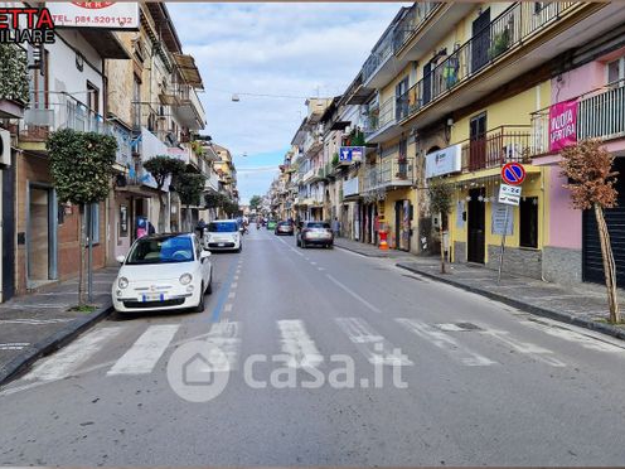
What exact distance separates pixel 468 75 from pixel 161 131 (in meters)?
17.1

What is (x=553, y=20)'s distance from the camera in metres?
13.0

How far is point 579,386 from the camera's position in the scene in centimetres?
564

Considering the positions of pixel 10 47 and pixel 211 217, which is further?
pixel 211 217

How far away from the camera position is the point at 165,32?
28418 mm

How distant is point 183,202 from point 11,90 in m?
21.7

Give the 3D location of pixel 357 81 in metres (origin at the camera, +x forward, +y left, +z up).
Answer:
(38.03, -3.13, 10.78)

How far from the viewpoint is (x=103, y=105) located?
17496 mm

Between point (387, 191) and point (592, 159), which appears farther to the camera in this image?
point (387, 191)

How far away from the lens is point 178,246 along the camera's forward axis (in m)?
11.2

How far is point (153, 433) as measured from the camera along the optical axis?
4.21 meters

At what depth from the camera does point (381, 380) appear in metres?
5.66

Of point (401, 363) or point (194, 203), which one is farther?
point (194, 203)

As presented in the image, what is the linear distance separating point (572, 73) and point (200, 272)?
1067cm

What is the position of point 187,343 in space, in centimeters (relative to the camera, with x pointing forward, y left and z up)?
(746, 176, -153)

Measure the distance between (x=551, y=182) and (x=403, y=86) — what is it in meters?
15.2

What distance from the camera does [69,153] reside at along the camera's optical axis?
986 cm

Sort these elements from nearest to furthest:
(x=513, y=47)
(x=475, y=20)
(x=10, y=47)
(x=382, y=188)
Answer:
(x=10, y=47) < (x=513, y=47) < (x=475, y=20) < (x=382, y=188)

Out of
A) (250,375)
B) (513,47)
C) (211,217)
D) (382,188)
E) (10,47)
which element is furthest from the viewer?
(211,217)

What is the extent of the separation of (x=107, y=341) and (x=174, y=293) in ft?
6.18

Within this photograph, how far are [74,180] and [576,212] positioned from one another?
38.6ft

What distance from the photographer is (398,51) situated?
25181mm

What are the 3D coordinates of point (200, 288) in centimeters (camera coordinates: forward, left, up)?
(1012, 212, -102)
